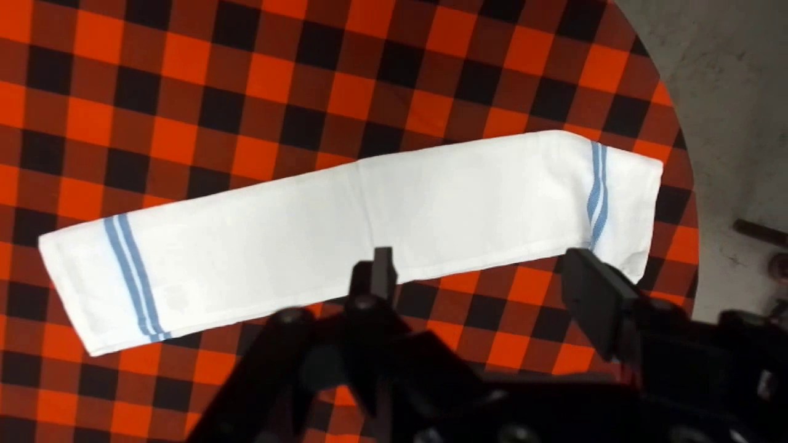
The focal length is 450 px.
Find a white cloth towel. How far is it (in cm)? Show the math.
Location: (173, 269)
Edge pixels: (52, 280), (655, 196)
Span in pixels = √((655 - 52)² + (280 - 196)²) = 609 px
True span ≈ 63.6 cm
Depth = focal length · true span / span in pixels = 450 · 63.6 / 609 = 47.0 cm
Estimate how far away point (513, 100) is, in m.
0.464
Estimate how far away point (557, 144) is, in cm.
47.3
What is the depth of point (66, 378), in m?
0.499
